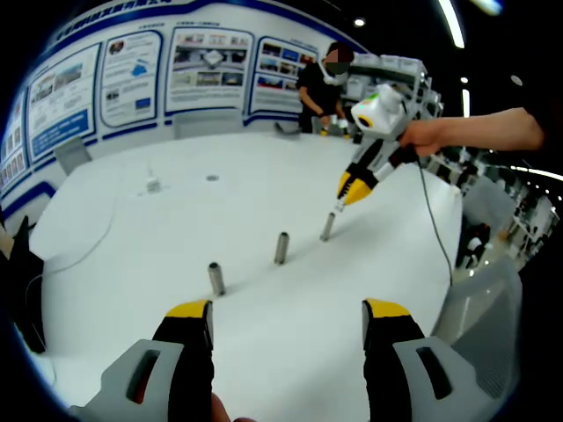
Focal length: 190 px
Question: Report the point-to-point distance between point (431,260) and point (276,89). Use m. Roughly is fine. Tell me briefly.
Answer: Just about 2.48m.

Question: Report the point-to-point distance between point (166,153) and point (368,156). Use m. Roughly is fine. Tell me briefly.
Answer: Just about 0.74m.

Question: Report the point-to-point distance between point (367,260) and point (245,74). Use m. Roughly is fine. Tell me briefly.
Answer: Just about 2.30m.

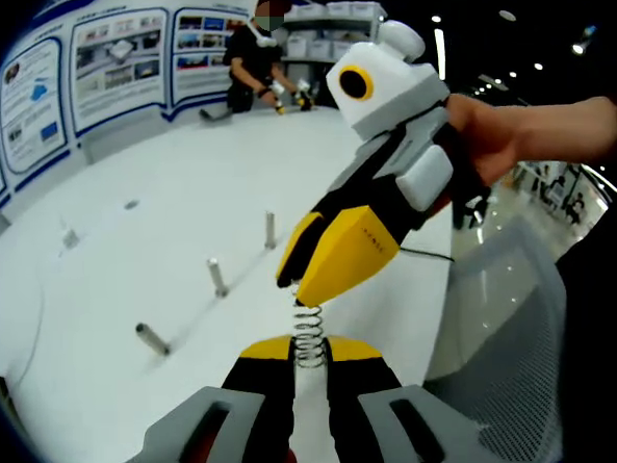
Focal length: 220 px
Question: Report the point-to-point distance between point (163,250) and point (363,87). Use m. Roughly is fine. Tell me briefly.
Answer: Just about 0.33m.

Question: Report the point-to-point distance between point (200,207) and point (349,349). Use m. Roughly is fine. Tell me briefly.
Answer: Just about 0.38m.

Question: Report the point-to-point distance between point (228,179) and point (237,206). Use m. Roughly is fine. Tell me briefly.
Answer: Just about 0.12m.

